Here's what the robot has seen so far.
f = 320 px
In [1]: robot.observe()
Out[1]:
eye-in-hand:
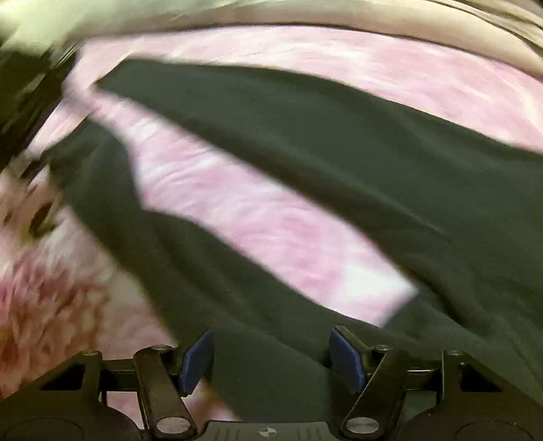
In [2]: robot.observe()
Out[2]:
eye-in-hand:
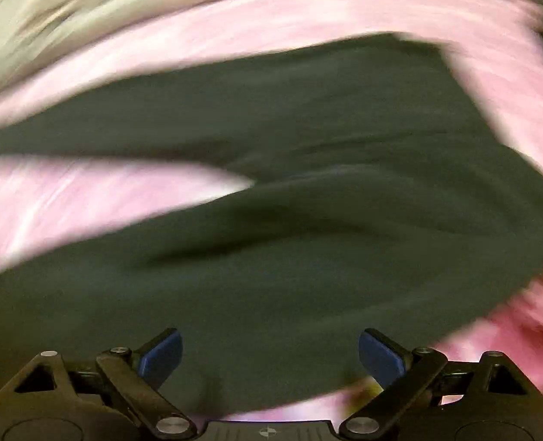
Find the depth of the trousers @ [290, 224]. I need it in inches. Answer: Looks like 10in.
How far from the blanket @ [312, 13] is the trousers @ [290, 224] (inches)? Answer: 14in
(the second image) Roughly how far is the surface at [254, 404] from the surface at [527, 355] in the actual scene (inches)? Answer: It comes to 8in.
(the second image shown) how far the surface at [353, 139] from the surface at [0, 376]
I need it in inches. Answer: About 15in apart.
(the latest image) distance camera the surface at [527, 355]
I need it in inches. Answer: 7in, roughly.
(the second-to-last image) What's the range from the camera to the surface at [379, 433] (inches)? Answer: Estimated at 2in.
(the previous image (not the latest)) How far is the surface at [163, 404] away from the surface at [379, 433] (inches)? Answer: I get 2in.
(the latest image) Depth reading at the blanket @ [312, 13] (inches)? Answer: I'd estimate 16in.
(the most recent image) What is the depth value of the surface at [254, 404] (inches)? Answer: The camera is 7in from the surface at [254, 404].
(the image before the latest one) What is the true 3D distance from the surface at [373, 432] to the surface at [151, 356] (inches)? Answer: About 3in apart.
